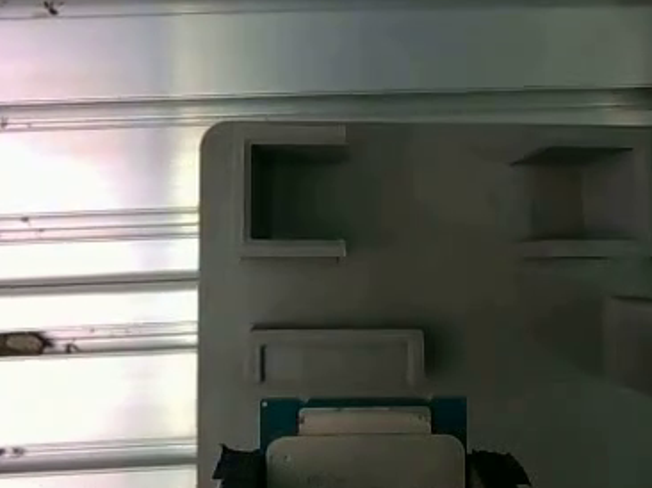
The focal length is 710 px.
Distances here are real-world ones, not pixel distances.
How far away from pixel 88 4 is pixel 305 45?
80 mm

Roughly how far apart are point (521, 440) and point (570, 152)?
0.101 meters

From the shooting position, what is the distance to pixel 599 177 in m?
0.235

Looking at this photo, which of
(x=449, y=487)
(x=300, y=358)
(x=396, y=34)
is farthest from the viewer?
(x=396, y=34)

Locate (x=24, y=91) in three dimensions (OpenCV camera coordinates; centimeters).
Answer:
(-10.7, -5.4, 24.5)

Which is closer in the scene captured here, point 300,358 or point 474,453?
point 474,453

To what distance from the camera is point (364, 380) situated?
0.233 m

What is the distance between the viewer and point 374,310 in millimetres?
244

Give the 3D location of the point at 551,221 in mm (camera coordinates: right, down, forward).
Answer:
(79, -8, 247)

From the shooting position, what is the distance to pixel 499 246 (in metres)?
0.246

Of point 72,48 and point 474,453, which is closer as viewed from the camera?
point 474,453

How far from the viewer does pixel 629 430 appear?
24.9 cm

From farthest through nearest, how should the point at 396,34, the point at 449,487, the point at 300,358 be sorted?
1. the point at 396,34
2. the point at 300,358
3. the point at 449,487

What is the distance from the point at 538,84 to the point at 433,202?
60mm

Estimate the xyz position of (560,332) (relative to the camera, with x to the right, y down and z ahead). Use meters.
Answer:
(0.082, 0.031, 0.248)

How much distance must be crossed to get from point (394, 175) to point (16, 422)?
0.512ft

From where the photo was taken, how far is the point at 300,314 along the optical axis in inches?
9.56

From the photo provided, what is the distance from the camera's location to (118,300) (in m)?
0.247

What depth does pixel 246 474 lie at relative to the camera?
14.6 cm

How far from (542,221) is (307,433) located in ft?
0.433

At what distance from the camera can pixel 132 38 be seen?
0.247m

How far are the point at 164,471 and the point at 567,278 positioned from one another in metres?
0.155

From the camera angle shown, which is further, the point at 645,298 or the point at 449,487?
the point at 645,298
